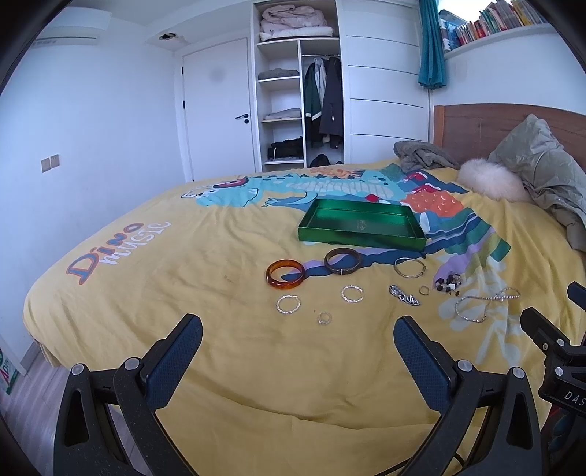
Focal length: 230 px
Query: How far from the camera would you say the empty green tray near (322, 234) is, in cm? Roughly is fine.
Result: Approx. 51 centimetres
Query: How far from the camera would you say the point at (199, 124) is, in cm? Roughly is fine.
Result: Approx. 215 centimetres
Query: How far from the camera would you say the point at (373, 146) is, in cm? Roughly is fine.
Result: Approx. 163 centimetres
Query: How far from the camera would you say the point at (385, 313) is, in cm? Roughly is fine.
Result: Approx. 33 centimetres
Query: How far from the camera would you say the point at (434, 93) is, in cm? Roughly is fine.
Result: Approx. 124 centimetres
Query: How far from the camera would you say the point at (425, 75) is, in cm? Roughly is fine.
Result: Approx. 106 centimetres
